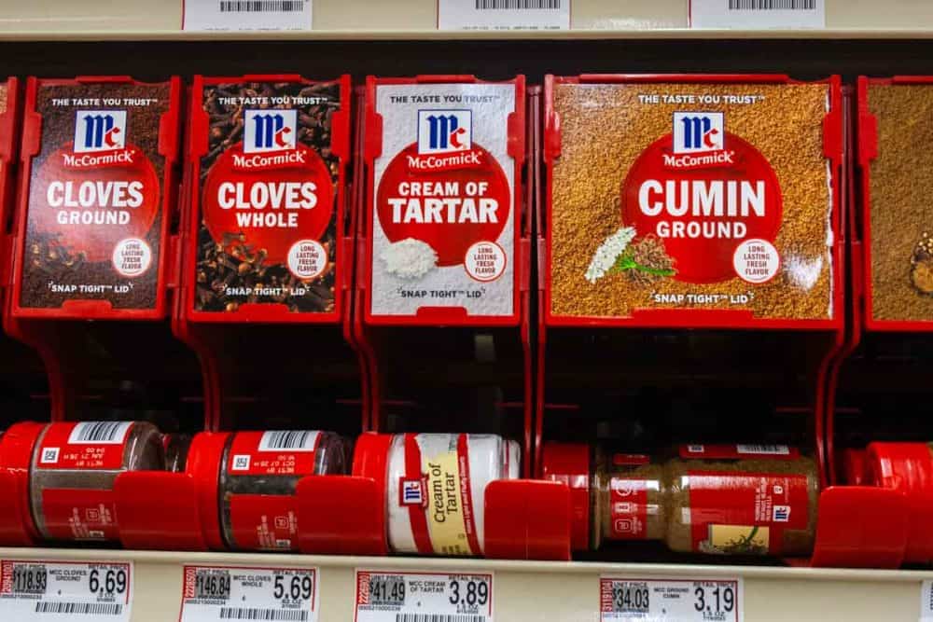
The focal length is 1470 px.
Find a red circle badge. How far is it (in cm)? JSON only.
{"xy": [703, 203], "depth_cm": 58.5}
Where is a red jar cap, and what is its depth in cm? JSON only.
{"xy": [208, 482], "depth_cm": 57.0}
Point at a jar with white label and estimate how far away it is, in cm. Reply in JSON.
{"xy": [436, 486], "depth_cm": 56.1}
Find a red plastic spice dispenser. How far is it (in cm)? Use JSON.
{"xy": [444, 200], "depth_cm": 59.5}
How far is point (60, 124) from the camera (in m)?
0.615
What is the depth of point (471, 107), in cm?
60.0
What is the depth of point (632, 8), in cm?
59.3
